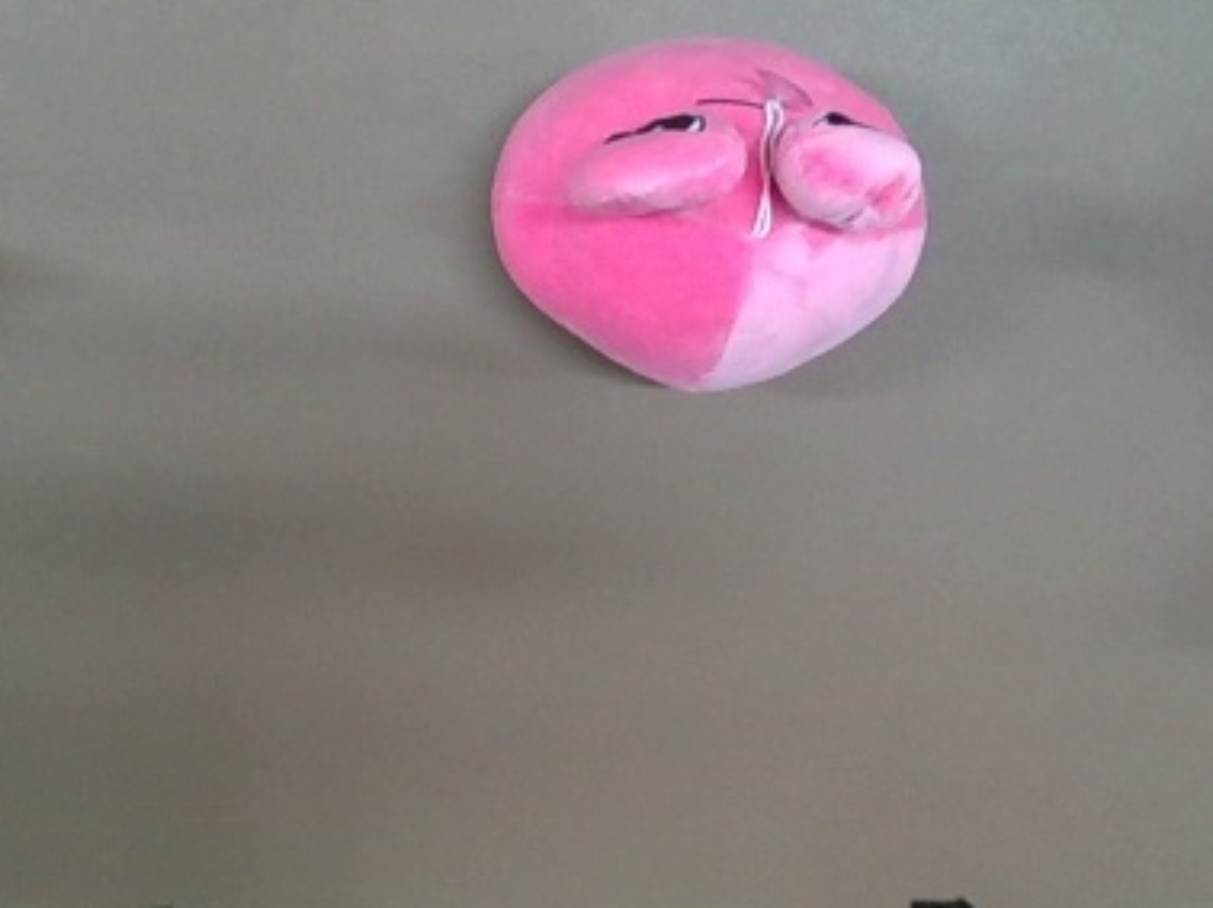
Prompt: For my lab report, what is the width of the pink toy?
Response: 18.5 cm

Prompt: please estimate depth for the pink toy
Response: 46.5 cm

